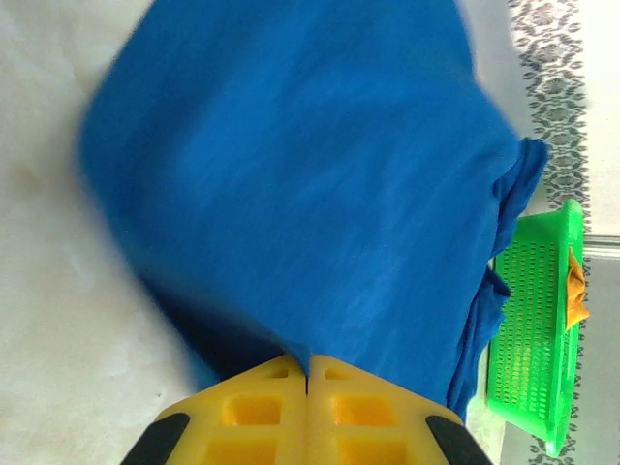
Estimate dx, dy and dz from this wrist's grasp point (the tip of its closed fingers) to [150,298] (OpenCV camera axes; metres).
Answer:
(-0.067, -0.007, 0.071)

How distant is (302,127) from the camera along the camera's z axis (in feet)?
0.737

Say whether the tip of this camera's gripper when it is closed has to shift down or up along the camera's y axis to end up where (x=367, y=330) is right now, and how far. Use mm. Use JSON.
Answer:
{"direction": "down", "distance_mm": 35}

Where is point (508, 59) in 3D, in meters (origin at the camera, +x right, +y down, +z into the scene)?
(0.291, -0.251, 0.537)

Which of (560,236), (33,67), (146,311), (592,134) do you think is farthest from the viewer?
(592,134)

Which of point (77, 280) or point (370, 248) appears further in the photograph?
point (370, 248)

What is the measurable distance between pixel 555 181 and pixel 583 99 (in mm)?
210

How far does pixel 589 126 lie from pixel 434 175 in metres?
0.453

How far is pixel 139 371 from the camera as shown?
0.529 ft

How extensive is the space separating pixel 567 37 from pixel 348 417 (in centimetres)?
60.6

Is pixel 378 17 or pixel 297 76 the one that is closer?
pixel 297 76

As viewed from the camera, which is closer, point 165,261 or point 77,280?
point 77,280

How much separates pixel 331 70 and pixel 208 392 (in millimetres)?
212

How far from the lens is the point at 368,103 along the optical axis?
258mm

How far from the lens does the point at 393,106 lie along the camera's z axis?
0.275m

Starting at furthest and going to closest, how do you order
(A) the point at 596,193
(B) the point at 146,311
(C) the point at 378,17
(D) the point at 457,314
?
(A) the point at 596,193 > (D) the point at 457,314 > (C) the point at 378,17 > (B) the point at 146,311

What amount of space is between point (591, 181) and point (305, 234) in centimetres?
71.3

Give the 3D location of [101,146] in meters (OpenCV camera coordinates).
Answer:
(-0.078, -0.034, 0.145)

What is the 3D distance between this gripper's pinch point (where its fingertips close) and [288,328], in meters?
0.132

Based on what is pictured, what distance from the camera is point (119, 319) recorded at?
154mm

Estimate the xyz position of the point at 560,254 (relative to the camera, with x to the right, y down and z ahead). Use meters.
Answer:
(0.346, 0.025, 0.509)

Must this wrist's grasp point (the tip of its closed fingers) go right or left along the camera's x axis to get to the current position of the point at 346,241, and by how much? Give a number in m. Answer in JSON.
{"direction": "right", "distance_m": 0.028}

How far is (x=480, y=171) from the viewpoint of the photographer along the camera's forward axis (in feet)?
1.217

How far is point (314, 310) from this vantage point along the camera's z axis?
23.9 cm

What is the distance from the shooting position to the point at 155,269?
0.163 m

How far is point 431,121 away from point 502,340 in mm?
419

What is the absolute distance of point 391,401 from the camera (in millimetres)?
69
